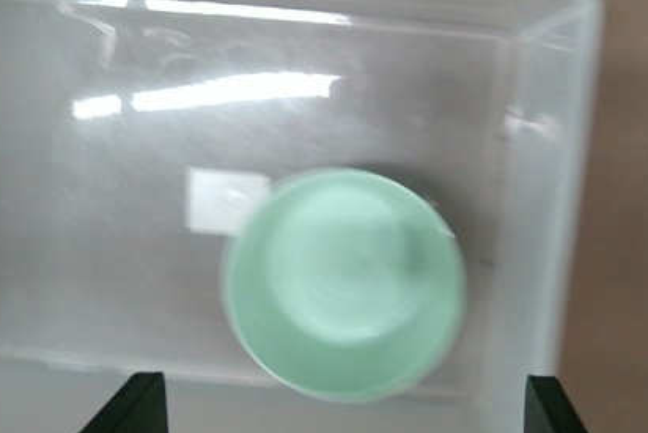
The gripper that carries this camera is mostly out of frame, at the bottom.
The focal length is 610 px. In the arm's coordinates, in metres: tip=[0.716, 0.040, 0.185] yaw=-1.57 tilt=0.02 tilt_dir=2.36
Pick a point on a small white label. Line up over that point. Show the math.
Small white label: at (224, 197)
Where the gripper would land: (370, 256)
Offset right in the image ≈ -0.083 m
Offset up in the image ≈ 0.035 m
Image right, in the arm's axes = (cos(yaw), sin(yaw)) = (cos(-1.57), sin(-1.57)) = (0.001, -1.000)
Image up, in the arm's axes = (-sin(yaw), cos(yaw)) = (1.000, 0.001)
Move = offset right × image right + offset up × image up = -0.083 × (0.001, -1.000) + 0.035 × (1.000, 0.001) = (0.035, 0.083) m
Target = tip + move = (0.716, 0.040) + (0.035, 0.083) = (0.751, 0.123) m
Distance to move = √(0.035² + 0.083²) = 0.090 m
Lined up before the move (within 0.02 m)? 0.090 ≥ 0.02, so no
